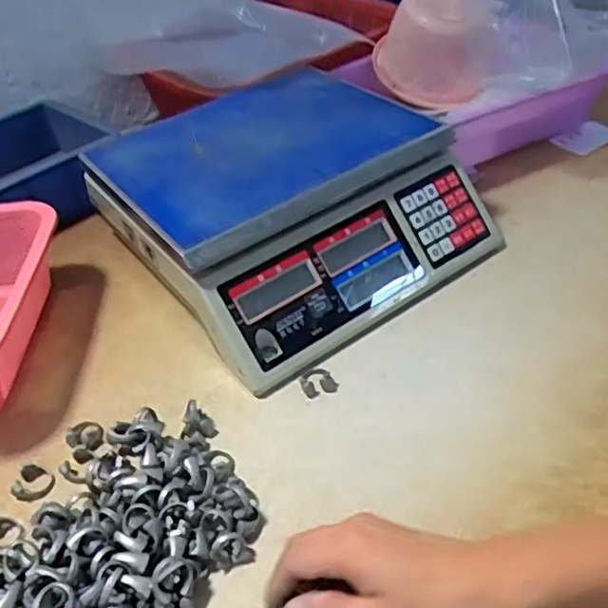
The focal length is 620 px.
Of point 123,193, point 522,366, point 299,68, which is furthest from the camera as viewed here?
point 299,68

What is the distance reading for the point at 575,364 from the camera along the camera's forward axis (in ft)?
1.541

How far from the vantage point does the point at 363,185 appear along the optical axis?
526 millimetres

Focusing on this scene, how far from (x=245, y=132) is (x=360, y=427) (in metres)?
0.307

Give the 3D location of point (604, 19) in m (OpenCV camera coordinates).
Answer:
(0.339, -0.321, 0.700)

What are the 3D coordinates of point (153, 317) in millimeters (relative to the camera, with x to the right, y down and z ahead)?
(-136, 12, 559)

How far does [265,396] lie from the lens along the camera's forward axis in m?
0.481

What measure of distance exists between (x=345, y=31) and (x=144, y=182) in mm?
280

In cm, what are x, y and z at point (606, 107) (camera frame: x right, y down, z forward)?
(37.2, -24.1, 76.4)

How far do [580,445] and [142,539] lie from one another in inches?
11.56

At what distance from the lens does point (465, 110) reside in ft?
2.285

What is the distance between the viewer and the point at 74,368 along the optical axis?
1.718 ft

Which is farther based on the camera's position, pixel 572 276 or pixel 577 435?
pixel 572 276

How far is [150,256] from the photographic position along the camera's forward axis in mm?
541

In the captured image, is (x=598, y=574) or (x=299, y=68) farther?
(x=299, y=68)

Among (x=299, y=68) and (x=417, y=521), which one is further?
(x=299, y=68)

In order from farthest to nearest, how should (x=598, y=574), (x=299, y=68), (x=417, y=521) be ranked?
(x=299, y=68) → (x=417, y=521) → (x=598, y=574)

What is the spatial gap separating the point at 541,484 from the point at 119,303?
39.2 centimetres

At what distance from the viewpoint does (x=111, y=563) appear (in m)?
0.366

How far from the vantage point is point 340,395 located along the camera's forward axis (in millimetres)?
475

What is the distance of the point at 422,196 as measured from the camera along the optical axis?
0.561m

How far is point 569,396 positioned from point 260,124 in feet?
1.202

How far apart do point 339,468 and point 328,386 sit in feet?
0.249
